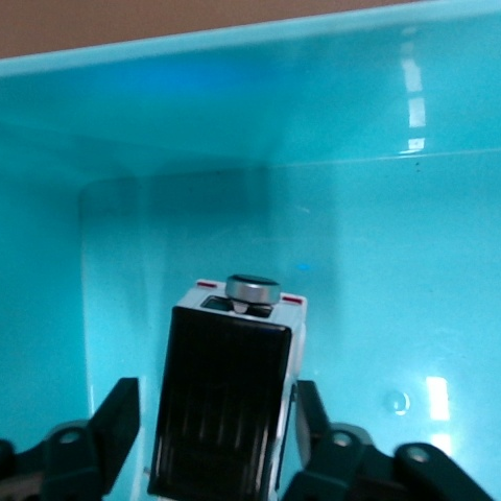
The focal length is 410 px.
How far is the bin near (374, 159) from where the fingertips are?
Answer:
13.4 cm
